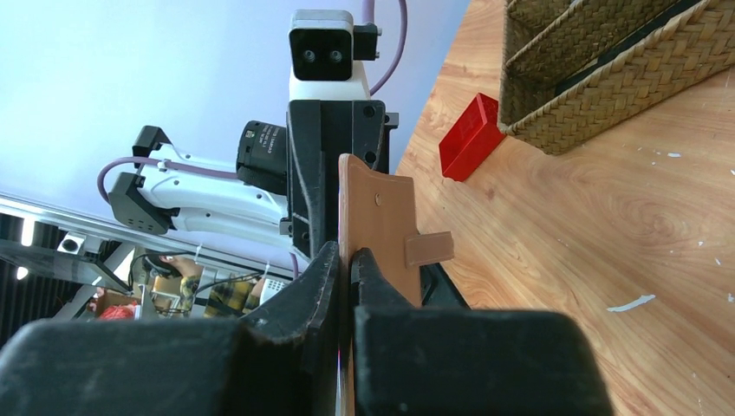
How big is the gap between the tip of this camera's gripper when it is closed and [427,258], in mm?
56

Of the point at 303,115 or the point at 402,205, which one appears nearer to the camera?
the point at 402,205

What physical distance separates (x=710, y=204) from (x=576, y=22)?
0.595ft

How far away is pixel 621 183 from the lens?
283 mm

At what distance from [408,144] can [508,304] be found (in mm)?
457

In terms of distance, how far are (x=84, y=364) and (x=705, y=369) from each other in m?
0.282

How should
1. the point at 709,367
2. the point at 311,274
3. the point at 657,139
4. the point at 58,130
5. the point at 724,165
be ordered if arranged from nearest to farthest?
the point at 311,274
the point at 709,367
the point at 724,165
the point at 657,139
the point at 58,130

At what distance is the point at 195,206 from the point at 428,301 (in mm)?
316

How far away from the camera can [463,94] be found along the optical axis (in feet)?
1.933

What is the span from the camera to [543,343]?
32 millimetres

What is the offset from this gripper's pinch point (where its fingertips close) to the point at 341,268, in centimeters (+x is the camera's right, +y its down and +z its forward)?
(-0.1, 0.2, -3.2)

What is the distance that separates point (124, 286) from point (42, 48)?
0.492 m

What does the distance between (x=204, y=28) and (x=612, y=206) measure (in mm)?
711

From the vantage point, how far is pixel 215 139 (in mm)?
757

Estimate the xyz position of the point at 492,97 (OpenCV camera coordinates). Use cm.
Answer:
(17.5, -14.7, 50.2)

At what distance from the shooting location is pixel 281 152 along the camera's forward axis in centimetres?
33.4

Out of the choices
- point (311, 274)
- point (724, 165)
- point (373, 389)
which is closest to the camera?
point (373, 389)

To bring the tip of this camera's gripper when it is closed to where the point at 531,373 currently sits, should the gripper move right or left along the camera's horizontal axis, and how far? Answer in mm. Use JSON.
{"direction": "right", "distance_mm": 20}

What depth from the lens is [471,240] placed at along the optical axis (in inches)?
17.62

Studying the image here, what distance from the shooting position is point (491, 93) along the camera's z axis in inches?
19.91

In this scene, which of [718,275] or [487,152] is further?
[487,152]

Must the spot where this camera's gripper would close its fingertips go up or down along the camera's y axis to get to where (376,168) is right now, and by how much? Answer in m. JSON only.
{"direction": "up", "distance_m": 0.043}

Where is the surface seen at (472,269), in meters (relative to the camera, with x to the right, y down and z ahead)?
(0.125, 0.074, 0.427)

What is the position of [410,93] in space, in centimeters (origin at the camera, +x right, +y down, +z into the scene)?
(9.7, -23.4, 77.1)

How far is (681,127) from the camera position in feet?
0.831

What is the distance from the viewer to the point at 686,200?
0.237 metres

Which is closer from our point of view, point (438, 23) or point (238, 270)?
point (438, 23)
